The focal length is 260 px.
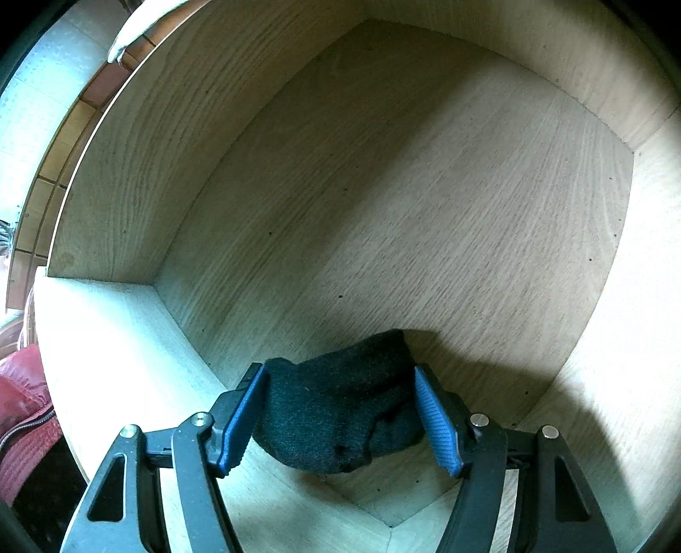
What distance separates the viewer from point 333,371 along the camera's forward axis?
0.110 meters

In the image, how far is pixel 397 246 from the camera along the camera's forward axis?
0.418ft

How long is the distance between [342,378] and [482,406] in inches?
3.00

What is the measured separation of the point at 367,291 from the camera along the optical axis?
0.131 metres

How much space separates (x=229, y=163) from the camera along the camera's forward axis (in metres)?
0.160

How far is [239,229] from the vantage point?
6.12 inches

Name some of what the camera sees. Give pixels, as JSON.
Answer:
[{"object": "wooden drawer", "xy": [404, 191]}]

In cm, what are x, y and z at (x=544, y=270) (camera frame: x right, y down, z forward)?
(10.6, -1.3, 10.3)

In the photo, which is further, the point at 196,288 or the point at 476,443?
the point at 196,288

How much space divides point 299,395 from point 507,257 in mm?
118

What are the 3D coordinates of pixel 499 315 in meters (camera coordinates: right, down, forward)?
(0.079, 0.010, 0.111)

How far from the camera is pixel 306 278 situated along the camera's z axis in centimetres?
14.0

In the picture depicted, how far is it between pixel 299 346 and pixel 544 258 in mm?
141

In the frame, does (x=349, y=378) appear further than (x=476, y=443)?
Yes

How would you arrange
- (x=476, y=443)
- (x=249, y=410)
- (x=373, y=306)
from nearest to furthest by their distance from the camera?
1. (x=476, y=443)
2. (x=249, y=410)
3. (x=373, y=306)

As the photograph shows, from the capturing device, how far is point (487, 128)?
0.365 feet

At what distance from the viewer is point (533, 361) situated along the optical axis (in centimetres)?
10.4

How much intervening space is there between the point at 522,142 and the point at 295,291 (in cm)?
16.2
